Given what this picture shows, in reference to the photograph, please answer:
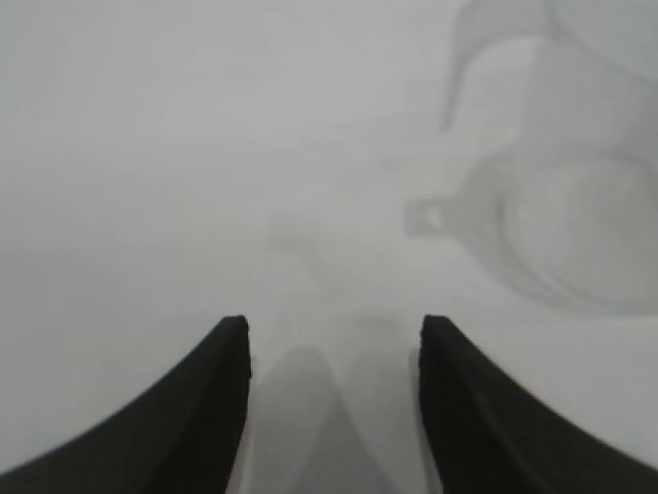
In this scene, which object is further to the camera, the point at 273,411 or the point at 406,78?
the point at 406,78

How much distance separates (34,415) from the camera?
0.139 metres

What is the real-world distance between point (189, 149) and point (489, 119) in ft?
0.373

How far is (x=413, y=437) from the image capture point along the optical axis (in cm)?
12.9

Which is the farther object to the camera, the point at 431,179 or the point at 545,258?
the point at 431,179

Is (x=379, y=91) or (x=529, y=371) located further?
(x=379, y=91)

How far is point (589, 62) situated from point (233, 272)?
167 mm

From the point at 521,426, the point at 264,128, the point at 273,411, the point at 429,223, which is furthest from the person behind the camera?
the point at 264,128

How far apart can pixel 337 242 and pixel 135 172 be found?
8.3 cm

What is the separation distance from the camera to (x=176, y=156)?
0.648 feet

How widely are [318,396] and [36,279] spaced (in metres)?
0.099

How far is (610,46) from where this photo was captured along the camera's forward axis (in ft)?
0.728

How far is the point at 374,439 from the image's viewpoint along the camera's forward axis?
0.129 meters

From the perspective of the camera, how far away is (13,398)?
0.467 feet

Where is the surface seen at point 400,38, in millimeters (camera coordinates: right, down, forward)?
(28, -87, 237)

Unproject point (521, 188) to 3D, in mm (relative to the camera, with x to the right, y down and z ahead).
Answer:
(61, -15, 175)

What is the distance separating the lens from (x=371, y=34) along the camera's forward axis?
24.1 cm

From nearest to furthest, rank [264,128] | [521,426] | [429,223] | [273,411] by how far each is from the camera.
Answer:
[521,426] < [273,411] < [429,223] < [264,128]

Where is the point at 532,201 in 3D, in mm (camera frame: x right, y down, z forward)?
(63, -10, 170)

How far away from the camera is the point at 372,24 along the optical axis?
247 mm

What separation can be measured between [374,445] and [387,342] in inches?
1.07

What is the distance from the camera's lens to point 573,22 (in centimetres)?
23.7

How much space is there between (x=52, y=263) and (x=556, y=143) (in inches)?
6.88
